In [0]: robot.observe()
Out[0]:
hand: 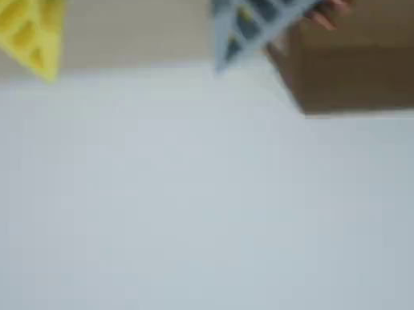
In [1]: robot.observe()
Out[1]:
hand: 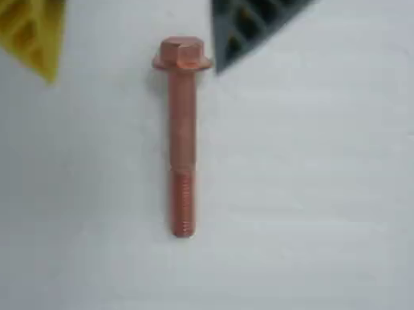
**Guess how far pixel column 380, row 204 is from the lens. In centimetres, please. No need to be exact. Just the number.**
20

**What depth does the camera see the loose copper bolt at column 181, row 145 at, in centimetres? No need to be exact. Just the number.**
18

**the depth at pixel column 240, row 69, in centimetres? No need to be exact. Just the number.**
19

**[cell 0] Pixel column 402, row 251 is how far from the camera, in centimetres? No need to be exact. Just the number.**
43

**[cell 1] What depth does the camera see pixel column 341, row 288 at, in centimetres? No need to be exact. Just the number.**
20

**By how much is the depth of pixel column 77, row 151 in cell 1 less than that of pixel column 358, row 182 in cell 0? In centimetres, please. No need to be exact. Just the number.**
24

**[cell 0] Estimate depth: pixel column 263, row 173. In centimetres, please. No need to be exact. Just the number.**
44

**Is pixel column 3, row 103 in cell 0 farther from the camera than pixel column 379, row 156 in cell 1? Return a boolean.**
True

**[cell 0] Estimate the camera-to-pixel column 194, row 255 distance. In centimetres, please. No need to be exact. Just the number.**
46

